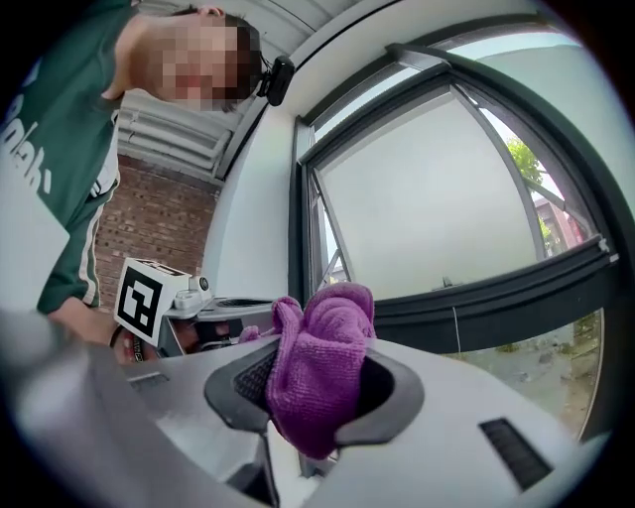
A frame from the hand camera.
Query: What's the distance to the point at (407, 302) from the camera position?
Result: The depth is 27.3 centimeters.
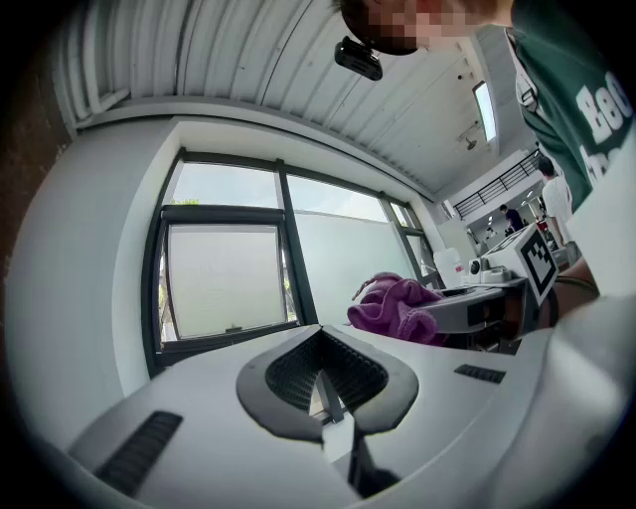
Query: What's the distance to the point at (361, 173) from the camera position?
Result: The depth is 178.0 centimeters.
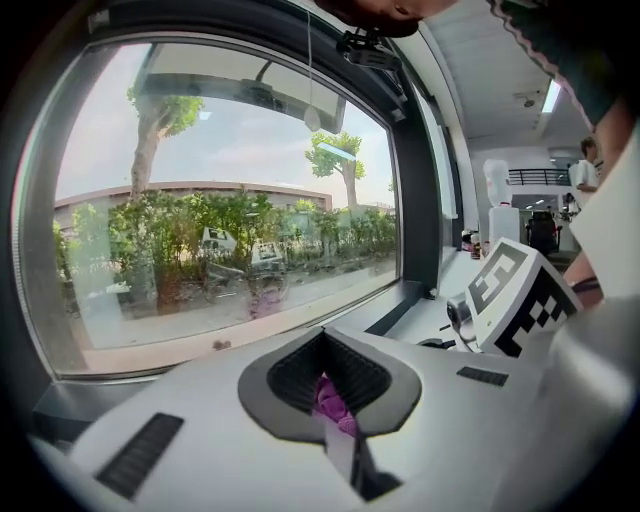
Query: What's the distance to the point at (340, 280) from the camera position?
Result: The depth is 32.6 centimeters.
